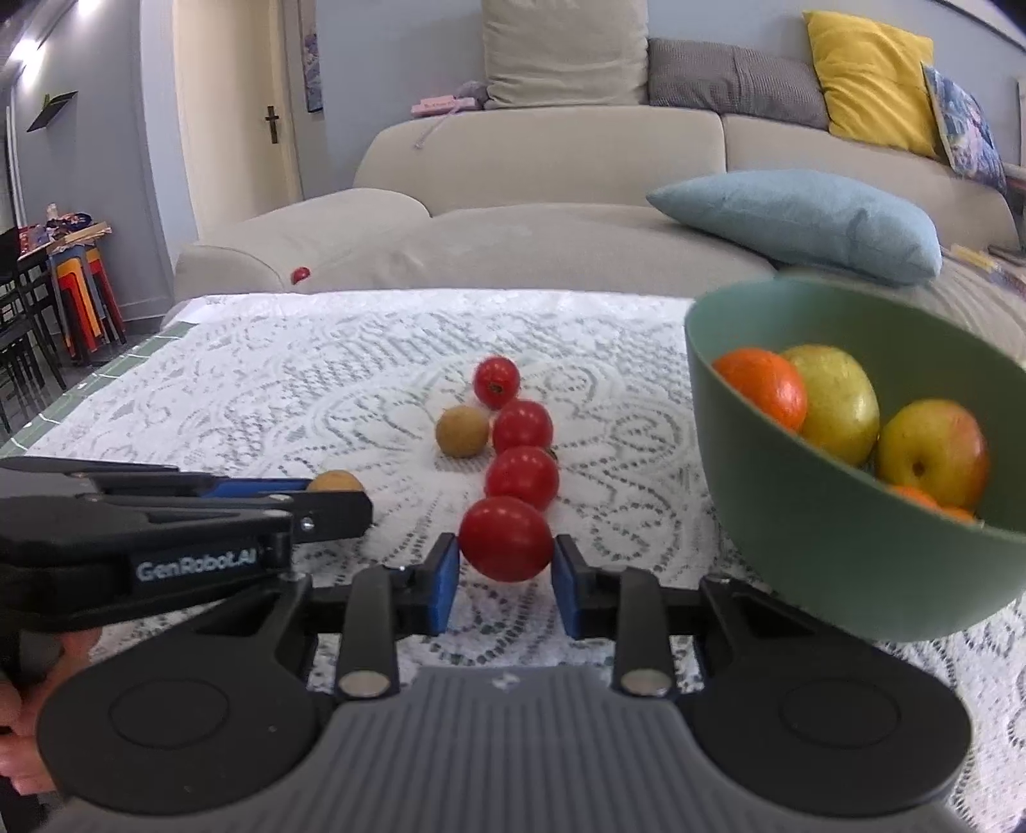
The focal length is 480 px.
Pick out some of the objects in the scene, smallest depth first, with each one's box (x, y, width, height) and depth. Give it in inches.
1. yellow green apple: [782, 344, 98, 122], 6.6 in
2. small brown round fruit: [307, 470, 57, 21], 7.3 in
3. small brown round fruit: [435, 406, 55, 53], 9.3 in
4. light blue pillow: [648, 170, 294, 115], 19.9 in
5. beige cushion: [300, 204, 475, 93], 23.4 in
6. beige cushion: [175, 189, 255, 112], 27.8 in
7. gray pillow: [648, 38, 181, 91], 34.2 in
8. beige cushion: [482, 0, 166, 108], 37.8 in
9. beige cushion: [356, 106, 370, 109], 39.0 in
10. beige sofa: [176, 106, 842, 211], 41.6 in

